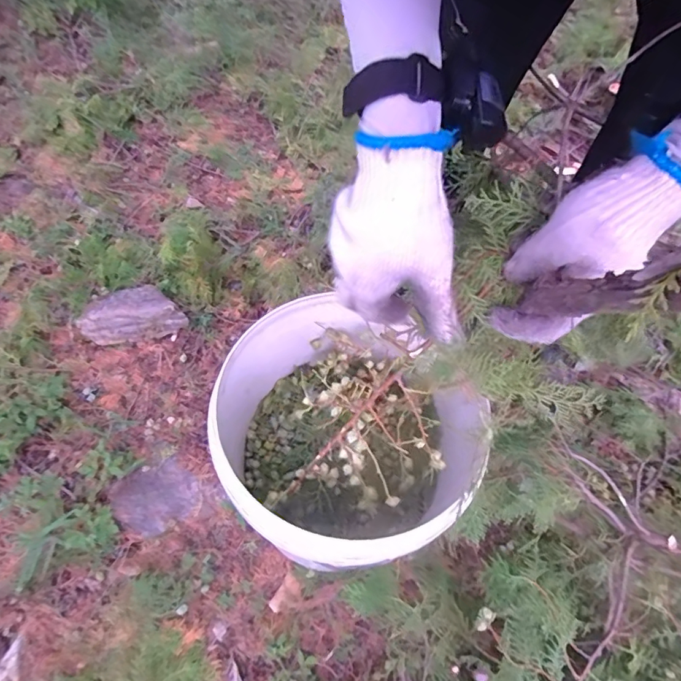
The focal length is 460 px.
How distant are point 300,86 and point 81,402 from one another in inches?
42.76

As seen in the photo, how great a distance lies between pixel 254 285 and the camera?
95.9 cm

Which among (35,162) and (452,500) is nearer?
(452,500)

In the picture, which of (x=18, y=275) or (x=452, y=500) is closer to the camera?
(x=452, y=500)

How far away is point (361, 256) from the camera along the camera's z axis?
0.328 m

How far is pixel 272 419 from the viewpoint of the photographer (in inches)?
26.28

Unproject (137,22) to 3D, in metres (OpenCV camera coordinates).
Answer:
(-0.655, -1.027, 1.490)

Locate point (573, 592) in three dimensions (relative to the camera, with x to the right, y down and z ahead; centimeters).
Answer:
(30.6, 33.0, 60.4)

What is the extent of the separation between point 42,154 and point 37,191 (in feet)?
0.477

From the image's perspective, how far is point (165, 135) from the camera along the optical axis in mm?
1273

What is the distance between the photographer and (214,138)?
4.200ft

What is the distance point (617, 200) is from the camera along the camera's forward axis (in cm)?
29.4

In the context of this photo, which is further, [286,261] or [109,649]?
[286,261]

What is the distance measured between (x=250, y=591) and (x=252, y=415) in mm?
288

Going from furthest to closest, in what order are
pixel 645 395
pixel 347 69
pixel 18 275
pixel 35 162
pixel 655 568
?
pixel 347 69
pixel 35 162
pixel 18 275
pixel 645 395
pixel 655 568

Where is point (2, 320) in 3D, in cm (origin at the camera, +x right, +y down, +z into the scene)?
(-68.2, -4.0, 93.2)

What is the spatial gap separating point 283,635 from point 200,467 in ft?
0.953

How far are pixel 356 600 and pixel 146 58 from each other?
1.532 metres

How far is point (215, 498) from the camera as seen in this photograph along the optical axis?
77.8 cm

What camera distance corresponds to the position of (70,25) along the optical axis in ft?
4.676

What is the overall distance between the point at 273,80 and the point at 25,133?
68.9cm

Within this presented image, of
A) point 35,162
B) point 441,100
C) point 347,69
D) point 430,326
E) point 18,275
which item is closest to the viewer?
point 441,100

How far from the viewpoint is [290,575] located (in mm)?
735
